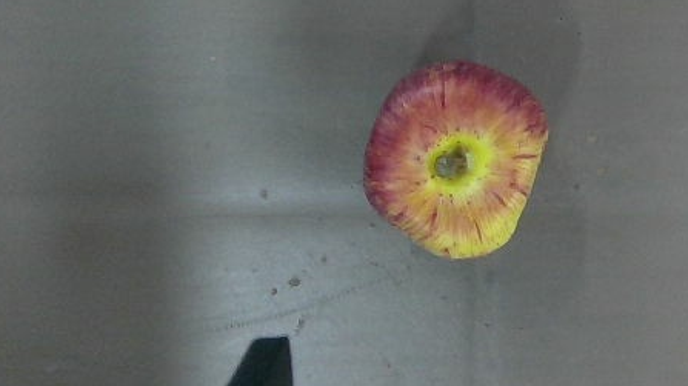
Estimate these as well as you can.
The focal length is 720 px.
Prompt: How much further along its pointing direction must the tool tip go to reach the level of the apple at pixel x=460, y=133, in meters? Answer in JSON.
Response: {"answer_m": 0.083}

